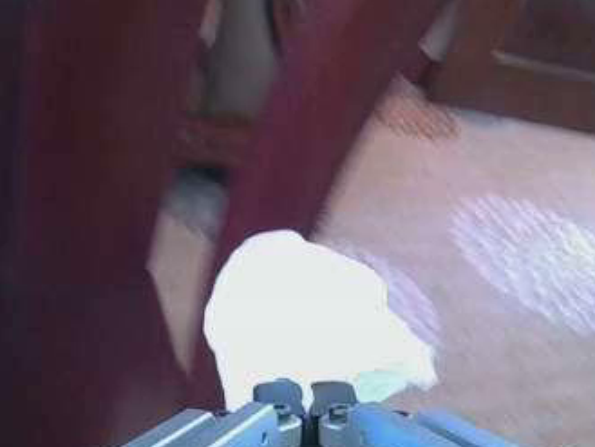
Is the distance from the camera to the point at (x=87, y=123) greater than the distance to the point at (x=160, y=285)?
Nope.
Is the distance from the camera to the point at (x=523, y=420) greater than the distance to the point at (x=84, y=236)?
Yep.
Is the distance from the camera to the point at (x=151, y=20) greater than the distance to the point at (x=160, y=355)?
Nope.
I want to know how far the point at (x=346, y=236) is from the camera. Reply in plain English.
The point at (x=346, y=236) appears at a camera distance of 1335mm.
